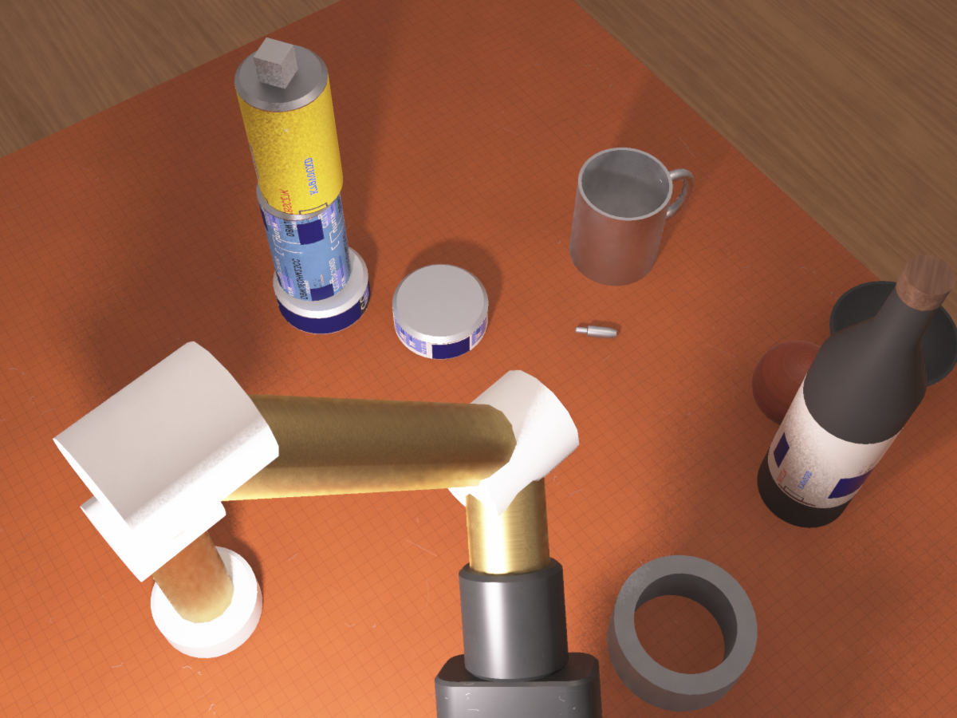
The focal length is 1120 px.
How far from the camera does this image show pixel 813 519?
0.901 meters

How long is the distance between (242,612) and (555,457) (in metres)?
0.326

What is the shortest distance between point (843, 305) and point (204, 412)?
2.356 feet

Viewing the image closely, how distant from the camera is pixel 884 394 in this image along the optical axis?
0.744 m

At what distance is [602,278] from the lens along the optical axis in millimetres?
1032

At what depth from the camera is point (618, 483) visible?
93.4 cm

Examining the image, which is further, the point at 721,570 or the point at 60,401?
the point at 60,401

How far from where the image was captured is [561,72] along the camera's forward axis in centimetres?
118.2

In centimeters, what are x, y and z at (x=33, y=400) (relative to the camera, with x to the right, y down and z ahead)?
(-38.6, 3.6, 97.0)

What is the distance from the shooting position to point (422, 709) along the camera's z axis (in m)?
0.836

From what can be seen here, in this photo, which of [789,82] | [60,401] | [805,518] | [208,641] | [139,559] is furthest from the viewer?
[789,82]

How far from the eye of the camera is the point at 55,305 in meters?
1.022

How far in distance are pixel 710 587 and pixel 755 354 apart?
0.807ft

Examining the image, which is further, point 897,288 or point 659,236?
point 659,236

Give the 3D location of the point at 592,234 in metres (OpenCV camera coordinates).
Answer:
(0.101, -0.110, 0.989)

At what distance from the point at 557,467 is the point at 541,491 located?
0.303 m

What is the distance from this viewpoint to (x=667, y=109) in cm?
115.5

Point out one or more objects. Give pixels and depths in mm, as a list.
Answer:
- plug (597,332): 1001 mm
- can (292,135): 799 mm
